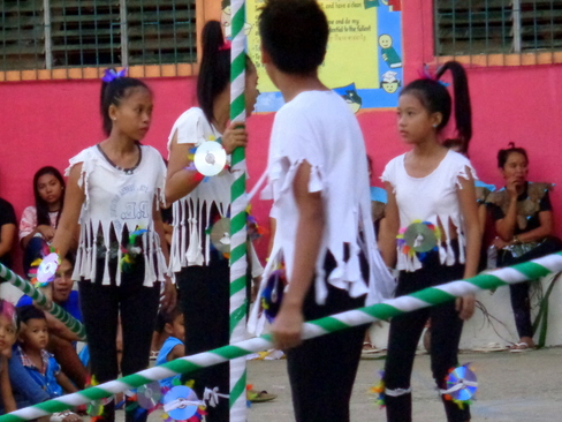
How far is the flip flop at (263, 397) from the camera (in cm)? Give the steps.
Edges: (247, 396), (276, 396)
Actual span ≈ 20.8 cm
Span in the image = 276 - 247 = 29 px
Focal length ≈ 2140 px
Depth = focal length · actual span / span in the image = 2140 · 20.8 / 29 = 1534.9 cm
